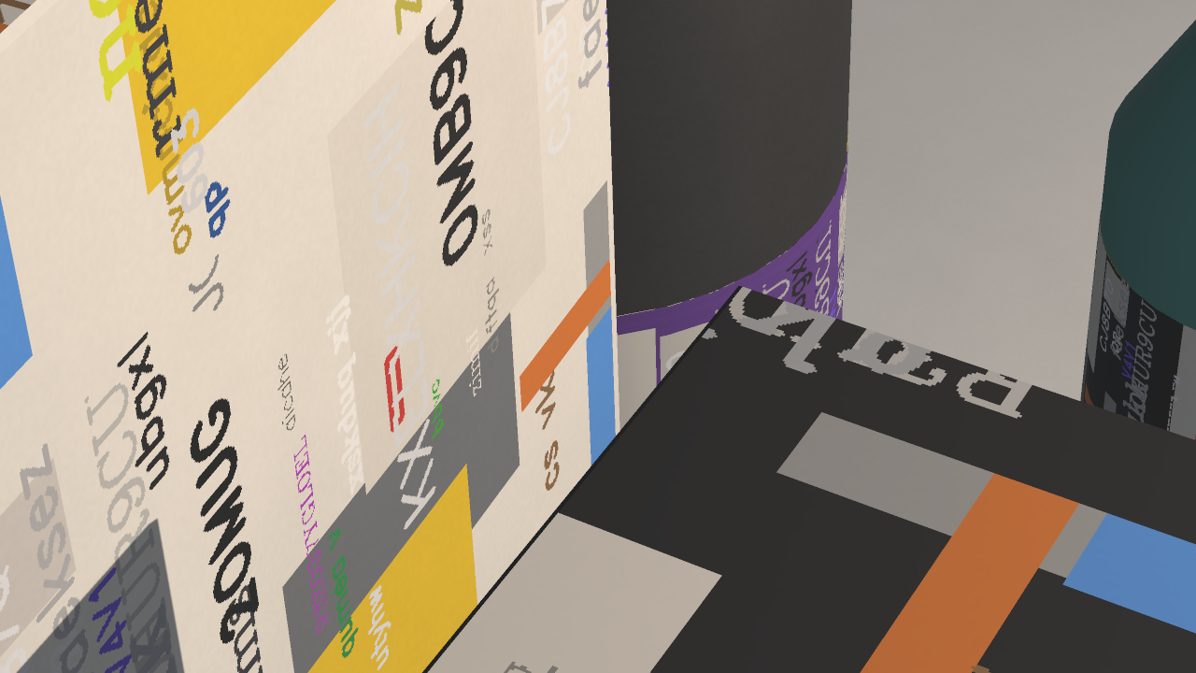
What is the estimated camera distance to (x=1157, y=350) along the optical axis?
0.52 metres

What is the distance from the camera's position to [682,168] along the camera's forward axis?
0.43m

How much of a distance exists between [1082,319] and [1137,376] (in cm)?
15.1

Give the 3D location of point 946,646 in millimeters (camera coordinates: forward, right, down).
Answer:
(223, 26, 23)

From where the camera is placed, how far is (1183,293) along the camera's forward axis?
50.8 cm

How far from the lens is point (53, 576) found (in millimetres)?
258

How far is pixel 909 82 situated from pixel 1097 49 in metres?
0.05

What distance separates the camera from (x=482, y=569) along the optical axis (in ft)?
1.14

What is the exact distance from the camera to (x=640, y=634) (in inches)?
8.85

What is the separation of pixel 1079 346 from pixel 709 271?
0.25 meters

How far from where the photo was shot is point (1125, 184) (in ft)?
1.68

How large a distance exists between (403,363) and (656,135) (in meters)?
0.12

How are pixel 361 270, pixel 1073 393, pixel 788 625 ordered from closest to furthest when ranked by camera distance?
pixel 788 625 → pixel 361 270 → pixel 1073 393

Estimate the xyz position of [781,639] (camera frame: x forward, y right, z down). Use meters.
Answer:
(0.224, 0.014, 0.023)

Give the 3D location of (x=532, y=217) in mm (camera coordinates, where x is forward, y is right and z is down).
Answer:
(332, -7, -13)

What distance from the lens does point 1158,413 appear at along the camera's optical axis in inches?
20.78

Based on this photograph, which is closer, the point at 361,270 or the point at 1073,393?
the point at 361,270

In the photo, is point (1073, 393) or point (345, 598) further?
point (1073, 393)

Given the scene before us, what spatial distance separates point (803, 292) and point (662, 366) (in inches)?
1.08

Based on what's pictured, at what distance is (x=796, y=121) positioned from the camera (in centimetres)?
43.7

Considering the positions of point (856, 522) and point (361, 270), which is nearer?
point (856, 522)

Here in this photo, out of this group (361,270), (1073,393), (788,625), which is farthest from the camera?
(1073,393)
